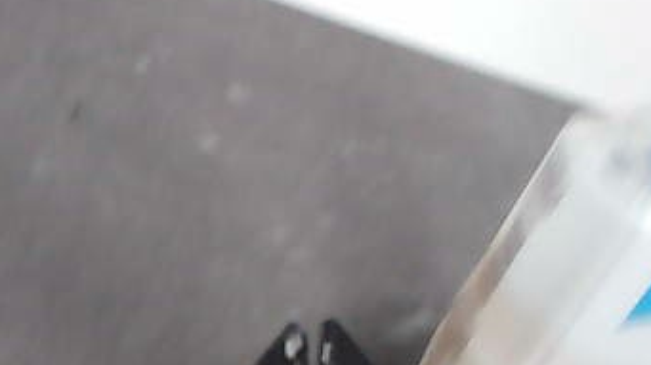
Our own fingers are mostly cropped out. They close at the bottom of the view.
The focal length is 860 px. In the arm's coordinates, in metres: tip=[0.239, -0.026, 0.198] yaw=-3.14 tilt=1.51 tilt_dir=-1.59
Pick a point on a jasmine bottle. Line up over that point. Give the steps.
Jasmine bottle: at (608, 276)
Where the gripper would land: below the picture
Offset right in the picture ≈ 0.082 m
Offset up in the picture ≈ 0.084 m
Picture right, in the arm's axes = (cos(yaw), sin(yaw)) = (cos(-3.14), sin(-3.14)) = (-1.000, -0.002)
Picture up, in the arm's axes = (-sin(yaw), cos(yaw)) = (0.002, -1.000)
Move = offset right · picture right + offset up · picture up = 0.082 · (-1.000, -0.002) + 0.084 · (0.002, -1.000) = (-0.082, -0.084) m
Target = tip + move = (0.239, -0.026) + (-0.082, -0.084) = (0.157, -0.110) m
Distance to move = √((-0.082)² + (-0.084)²) = 0.117 m
Lined up already (within 0.02 m)? 0.117 ≥ 0.02, so no
